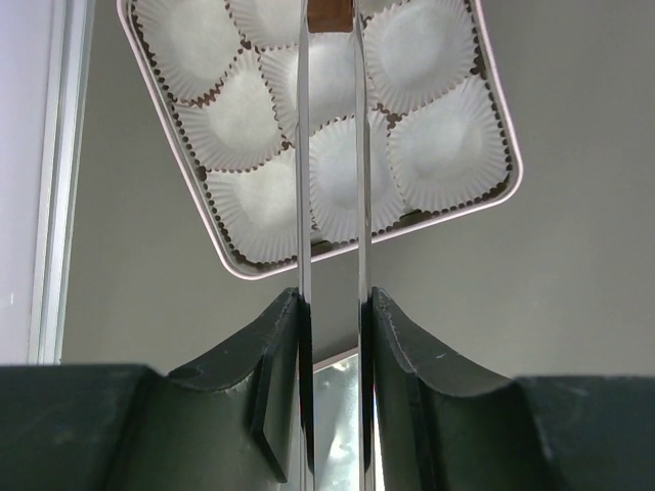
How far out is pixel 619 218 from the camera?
268mm

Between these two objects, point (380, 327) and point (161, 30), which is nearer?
point (380, 327)

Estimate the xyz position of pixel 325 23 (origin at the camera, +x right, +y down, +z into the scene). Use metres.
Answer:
(-0.002, -0.073, 0.130)

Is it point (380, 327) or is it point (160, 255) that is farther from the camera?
point (160, 255)

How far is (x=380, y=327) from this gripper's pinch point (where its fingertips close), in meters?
0.046

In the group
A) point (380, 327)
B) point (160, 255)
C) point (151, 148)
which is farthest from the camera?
point (160, 255)

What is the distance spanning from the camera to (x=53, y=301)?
13.77 inches

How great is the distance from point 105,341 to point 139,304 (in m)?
0.050

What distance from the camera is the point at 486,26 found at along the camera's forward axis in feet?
0.812

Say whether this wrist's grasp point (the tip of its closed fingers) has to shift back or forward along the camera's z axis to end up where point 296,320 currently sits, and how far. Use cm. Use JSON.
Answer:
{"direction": "back", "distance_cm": 3.3}

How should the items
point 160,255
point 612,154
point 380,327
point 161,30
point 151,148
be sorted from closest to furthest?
point 380,327 → point 161,30 → point 612,154 → point 151,148 → point 160,255

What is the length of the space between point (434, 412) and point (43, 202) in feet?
1.277

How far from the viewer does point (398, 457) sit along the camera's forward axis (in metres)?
0.072

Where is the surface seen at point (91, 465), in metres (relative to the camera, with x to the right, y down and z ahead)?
(-0.018, 0.016, 0.030)

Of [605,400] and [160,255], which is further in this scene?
[160,255]

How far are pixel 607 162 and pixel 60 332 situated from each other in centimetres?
44.6

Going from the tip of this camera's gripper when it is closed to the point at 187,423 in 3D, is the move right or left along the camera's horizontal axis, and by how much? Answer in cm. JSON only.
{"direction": "left", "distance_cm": 1.7}

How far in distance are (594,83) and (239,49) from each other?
8.68 inches

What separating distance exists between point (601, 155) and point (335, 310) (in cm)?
21.1

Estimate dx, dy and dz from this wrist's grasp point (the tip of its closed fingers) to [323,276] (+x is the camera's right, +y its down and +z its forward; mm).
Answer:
(-8, 4, 152)

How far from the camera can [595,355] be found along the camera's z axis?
0.968 feet

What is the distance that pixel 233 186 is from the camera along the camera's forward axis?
259 millimetres

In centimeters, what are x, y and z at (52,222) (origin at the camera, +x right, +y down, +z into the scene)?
(-23.4, -2.0, 33.1)

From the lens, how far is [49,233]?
338 mm

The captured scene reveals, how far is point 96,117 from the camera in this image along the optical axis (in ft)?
0.953

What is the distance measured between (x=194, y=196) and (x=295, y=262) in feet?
0.238

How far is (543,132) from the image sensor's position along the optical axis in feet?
0.852
